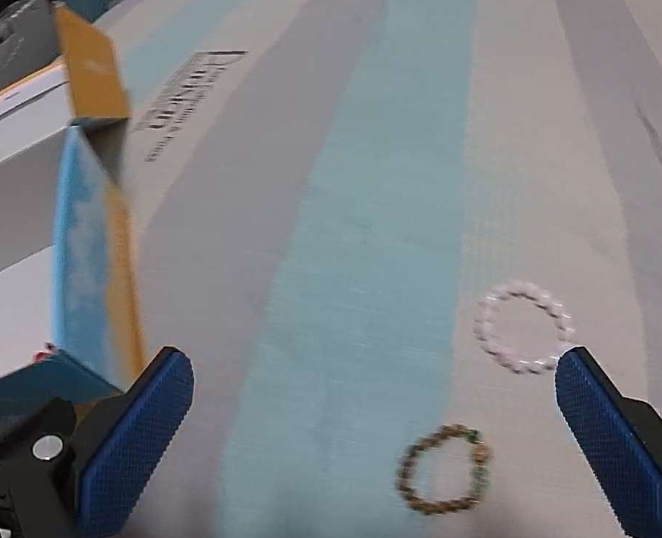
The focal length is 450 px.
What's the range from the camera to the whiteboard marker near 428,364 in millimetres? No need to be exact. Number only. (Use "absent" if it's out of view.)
absent

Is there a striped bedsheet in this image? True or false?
true

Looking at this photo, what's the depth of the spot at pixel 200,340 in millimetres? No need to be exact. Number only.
345

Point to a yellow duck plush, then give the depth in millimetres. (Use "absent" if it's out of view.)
absent

